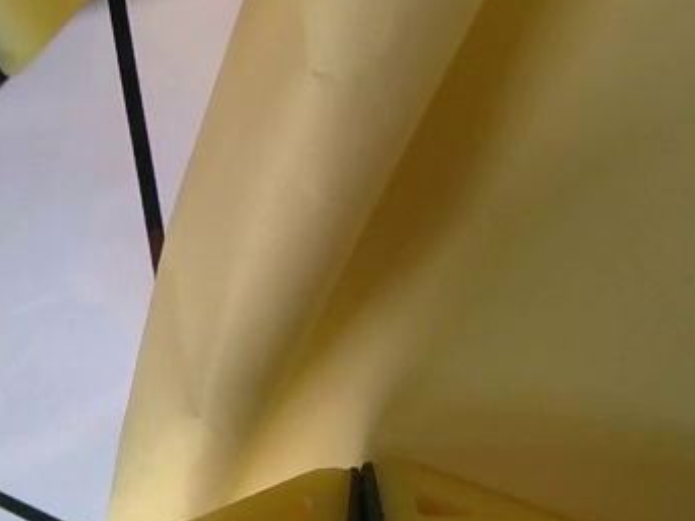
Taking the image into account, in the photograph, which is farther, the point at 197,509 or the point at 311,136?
the point at 197,509

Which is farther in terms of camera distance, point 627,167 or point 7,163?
point 7,163

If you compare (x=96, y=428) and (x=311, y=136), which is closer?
(x=311, y=136)

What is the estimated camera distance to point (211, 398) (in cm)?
9.9

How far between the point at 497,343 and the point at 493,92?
0.081 feet

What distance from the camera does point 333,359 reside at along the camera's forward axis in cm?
9.3

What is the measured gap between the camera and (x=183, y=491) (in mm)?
109

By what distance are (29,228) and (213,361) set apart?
0.182 feet

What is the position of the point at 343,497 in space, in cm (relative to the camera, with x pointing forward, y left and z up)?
(8.2, 0.0, -2.4)

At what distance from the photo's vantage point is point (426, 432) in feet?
0.290

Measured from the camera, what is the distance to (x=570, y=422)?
77mm

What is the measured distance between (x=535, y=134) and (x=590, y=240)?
11mm

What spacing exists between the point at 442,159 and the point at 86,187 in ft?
0.210

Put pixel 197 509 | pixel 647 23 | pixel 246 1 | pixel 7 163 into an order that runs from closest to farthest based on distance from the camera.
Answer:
pixel 647 23 → pixel 246 1 → pixel 197 509 → pixel 7 163

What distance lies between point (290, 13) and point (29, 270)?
0.082 m

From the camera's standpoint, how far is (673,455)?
7.1cm

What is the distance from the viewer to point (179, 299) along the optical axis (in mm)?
99

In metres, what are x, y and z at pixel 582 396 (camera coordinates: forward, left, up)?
(0.075, -0.022, -0.013)

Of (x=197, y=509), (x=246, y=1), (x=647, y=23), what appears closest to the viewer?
(x=647, y=23)

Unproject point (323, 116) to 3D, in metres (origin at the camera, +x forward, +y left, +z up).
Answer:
(0.077, 0.002, 0.014)

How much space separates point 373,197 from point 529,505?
0.035 metres

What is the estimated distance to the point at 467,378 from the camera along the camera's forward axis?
8.3 centimetres

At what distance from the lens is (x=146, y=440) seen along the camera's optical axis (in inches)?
4.37
